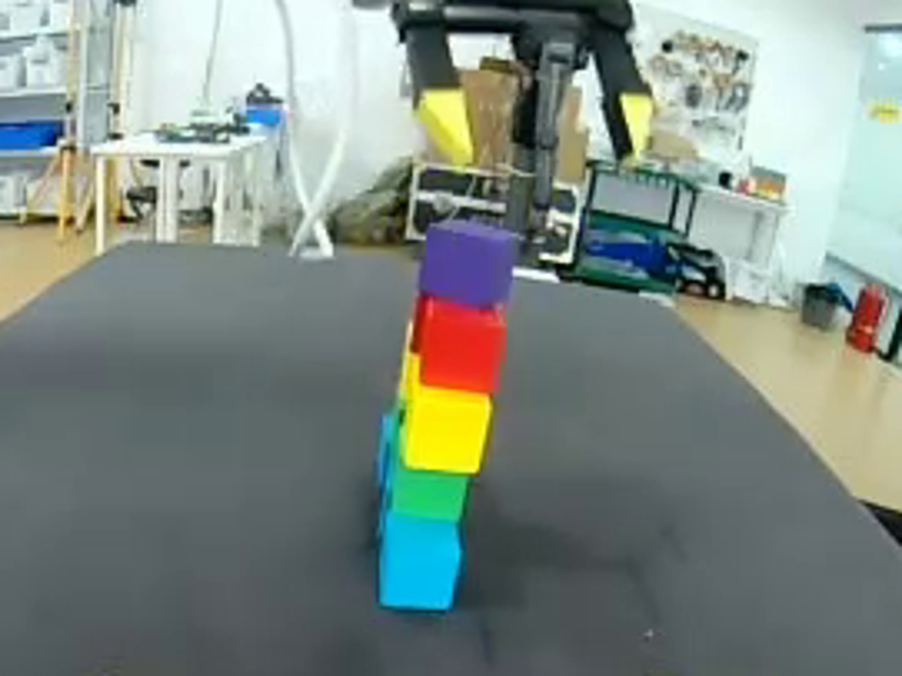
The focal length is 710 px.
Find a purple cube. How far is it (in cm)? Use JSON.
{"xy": [470, 254], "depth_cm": 27.0}
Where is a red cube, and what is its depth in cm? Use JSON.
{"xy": [457, 338], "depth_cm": 26.9}
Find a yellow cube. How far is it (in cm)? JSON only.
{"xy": [447, 421], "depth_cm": 27.7}
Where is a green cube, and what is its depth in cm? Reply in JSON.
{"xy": [427, 494], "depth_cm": 28.8}
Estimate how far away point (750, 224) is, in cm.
443.7
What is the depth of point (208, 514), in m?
0.336
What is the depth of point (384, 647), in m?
0.273
